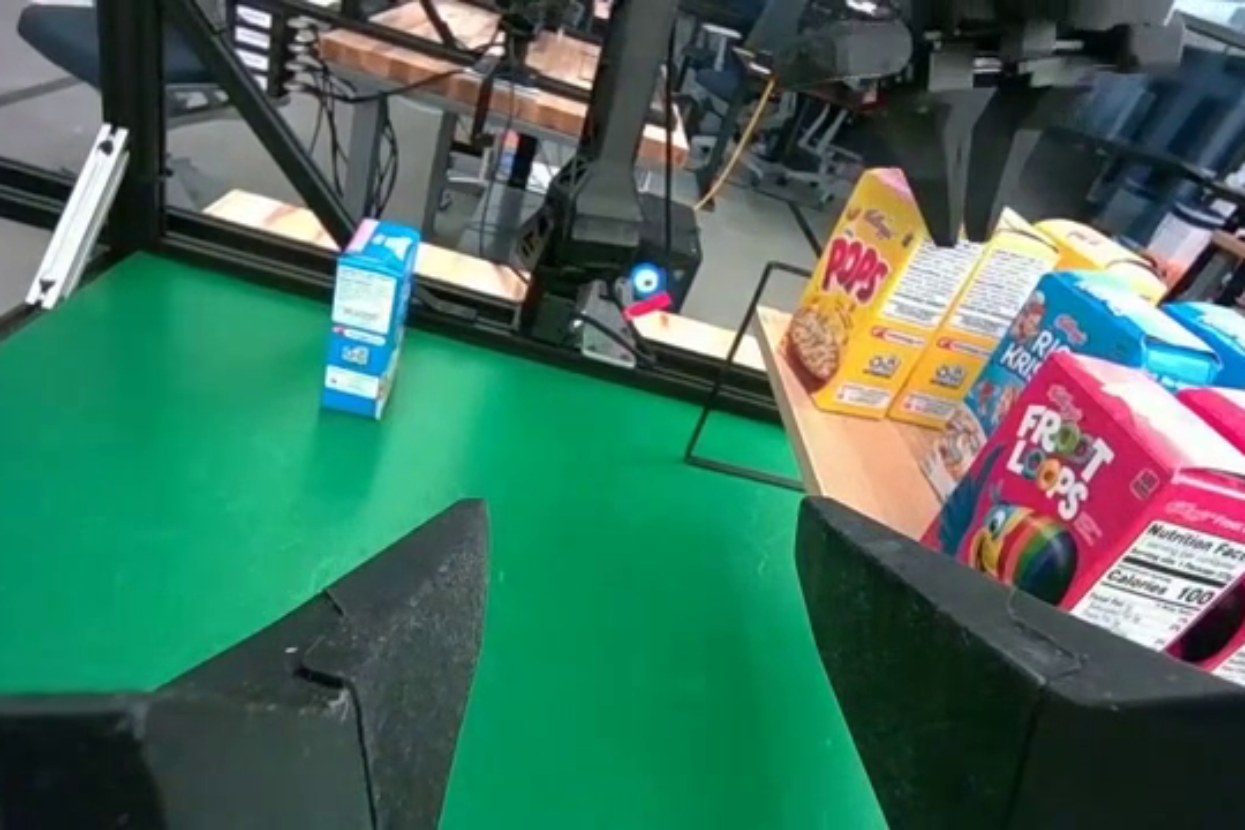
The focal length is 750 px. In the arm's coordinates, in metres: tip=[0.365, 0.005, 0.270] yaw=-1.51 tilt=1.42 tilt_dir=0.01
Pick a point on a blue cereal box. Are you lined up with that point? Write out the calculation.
Blue cereal box: at (376, 263)
Going straight down, the gripper lands: below the picture
Error right in the picture ≈ -0.115 m
Error up in the picture ≈ 0.378 m
Picture right, in the arm's axes = (cos(yaw), sin(yaw)) = (cos(-1.51), sin(-1.51)) = (0.061, -0.998)
Picture up, in the arm's axes = (-sin(yaw), cos(yaw)) = (0.998, 0.061)
Move = error right · picture right + error up · picture up = -0.115 · (0.061, -0.998) + 0.378 · (0.998, 0.061) = (0.370, 0.138) m
Target = tip + move = (0.365, 0.005) + (0.370, 0.138) = (0.735, 0.143) m
Length of the move = √(0.370² + 0.138²) = 0.395 m
Lined up (within 0.02 m)? 0.395 ≥ 0.02, so no
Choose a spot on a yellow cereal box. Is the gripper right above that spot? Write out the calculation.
Yellow cereal box: at (1022, 254)
Going straight down, the gripper lands: below the picture
Error right in the picture ≈ 0.224 m
Error up in the picture ≈ 0.295 m
Picture right, in the arm's axes = (cos(yaw), sin(yaw)) = (cos(-1.51), sin(-1.51)) = (0.061, -0.998)
Picture up, in the arm's axes = (-sin(yaw), cos(yaw)) = (0.998, 0.061)
Move = error right · picture right + error up · picture up = 0.224 · (0.061, -0.998) + 0.295 · (0.998, 0.061) = (0.308, -0.206) m
Target = tip + move = (0.365, 0.005) + (0.308, -0.206) = (0.673, -0.201) m
Length of the move = √(0.308² + (-0.206)²) = 0.371 m
Lined up (within 0.02 m)? 0.371 ≥ 0.02, so no
